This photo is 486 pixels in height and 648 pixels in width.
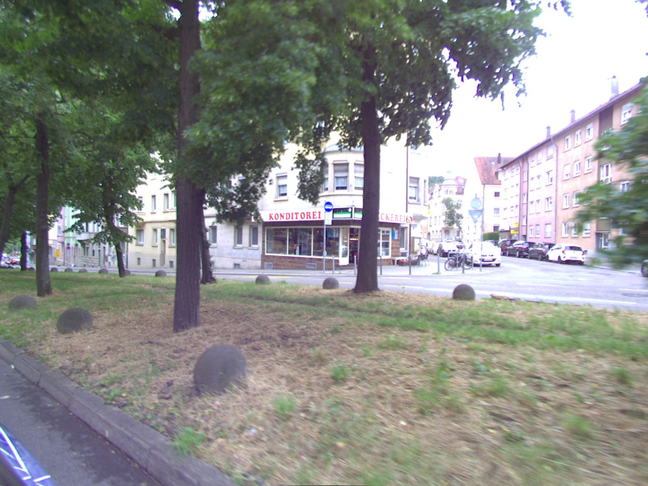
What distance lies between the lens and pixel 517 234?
2056 inches

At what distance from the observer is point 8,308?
9.43m

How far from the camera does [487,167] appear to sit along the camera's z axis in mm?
70619

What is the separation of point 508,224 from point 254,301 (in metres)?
54.5

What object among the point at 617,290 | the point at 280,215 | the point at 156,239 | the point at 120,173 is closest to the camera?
the point at 617,290

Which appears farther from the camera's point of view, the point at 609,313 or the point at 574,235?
the point at 574,235

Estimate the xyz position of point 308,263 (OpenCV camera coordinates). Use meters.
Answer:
(-0.95, 1.25, 25.00)

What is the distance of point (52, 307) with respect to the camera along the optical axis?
885 cm

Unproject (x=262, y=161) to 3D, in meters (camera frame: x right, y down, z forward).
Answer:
(-0.66, -0.85, 4.33)

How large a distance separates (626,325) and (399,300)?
13.2 ft

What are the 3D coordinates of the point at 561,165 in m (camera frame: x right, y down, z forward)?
(23.82, -7.63, 40.24)

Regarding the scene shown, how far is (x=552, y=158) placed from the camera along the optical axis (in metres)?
42.3

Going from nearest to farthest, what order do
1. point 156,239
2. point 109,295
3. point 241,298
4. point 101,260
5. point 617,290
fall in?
1. point 241,298
2. point 109,295
3. point 617,290
4. point 156,239
5. point 101,260

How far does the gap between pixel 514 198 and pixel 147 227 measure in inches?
1790

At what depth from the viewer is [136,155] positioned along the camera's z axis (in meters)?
17.3

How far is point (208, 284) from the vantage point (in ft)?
46.0

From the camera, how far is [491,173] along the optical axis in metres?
69.3

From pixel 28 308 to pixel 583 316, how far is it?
10.4 meters

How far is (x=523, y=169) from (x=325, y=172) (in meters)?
51.7

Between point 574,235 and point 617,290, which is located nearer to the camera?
point 617,290

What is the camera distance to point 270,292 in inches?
413

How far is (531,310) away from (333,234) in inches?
669

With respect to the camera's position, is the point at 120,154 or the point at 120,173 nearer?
the point at 120,154
